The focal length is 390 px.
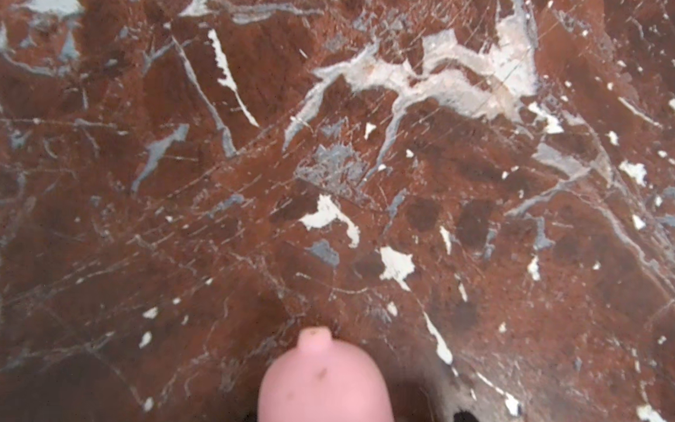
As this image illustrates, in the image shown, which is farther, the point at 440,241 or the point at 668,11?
the point at 668,11

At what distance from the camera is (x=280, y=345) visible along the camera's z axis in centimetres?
10.4

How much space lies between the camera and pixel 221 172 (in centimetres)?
11.3

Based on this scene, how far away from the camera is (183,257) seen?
0.11 metres

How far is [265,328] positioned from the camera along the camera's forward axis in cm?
10.5

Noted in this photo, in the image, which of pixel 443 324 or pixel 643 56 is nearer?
pixel 443 324

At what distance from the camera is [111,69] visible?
118mm

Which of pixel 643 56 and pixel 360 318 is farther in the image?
pixel 643 56

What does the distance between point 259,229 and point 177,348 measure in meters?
0.04

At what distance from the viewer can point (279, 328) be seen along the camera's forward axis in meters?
0.10

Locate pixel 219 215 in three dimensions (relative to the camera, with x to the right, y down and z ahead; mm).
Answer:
(-32, 1, 111)

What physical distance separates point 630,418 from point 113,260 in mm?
146

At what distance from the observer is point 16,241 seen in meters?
0.11

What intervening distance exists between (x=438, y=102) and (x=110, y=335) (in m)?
0.11

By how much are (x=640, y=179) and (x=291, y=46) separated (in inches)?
4.58

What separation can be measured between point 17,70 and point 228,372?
0.324 feet

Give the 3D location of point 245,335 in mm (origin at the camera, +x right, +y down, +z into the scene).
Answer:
(-24, 30, 105)

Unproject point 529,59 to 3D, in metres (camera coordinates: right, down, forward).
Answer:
(0.063, -0.046, 0.126)

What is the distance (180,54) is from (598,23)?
137 millimetres

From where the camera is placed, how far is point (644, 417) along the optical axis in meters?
0.10

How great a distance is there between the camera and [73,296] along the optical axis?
10.5 centimetres
